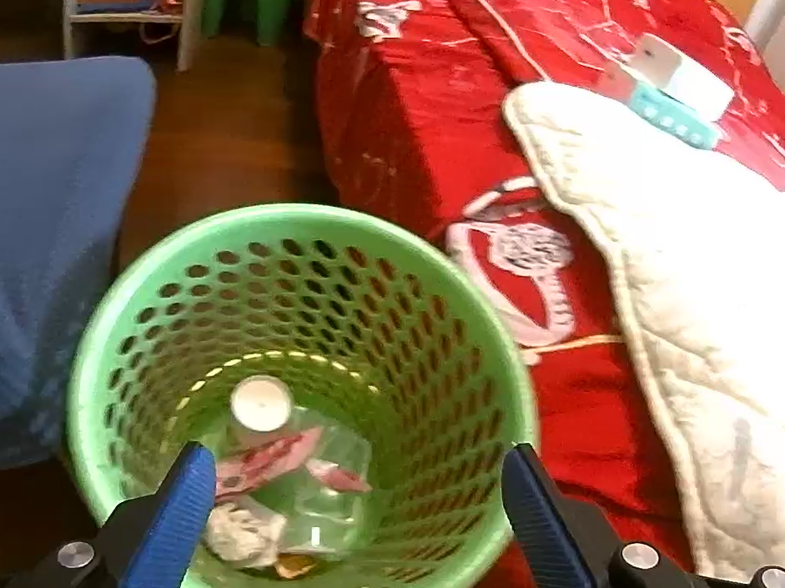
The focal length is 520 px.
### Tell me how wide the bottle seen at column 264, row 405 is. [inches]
Approximately 2.1 inches.

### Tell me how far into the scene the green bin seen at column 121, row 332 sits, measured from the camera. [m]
Approximately 0.277 meters.

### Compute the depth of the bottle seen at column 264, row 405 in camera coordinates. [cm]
Approximately 43.2 centimeters.

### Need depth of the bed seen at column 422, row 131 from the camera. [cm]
Approximately 49.8 centimeters.

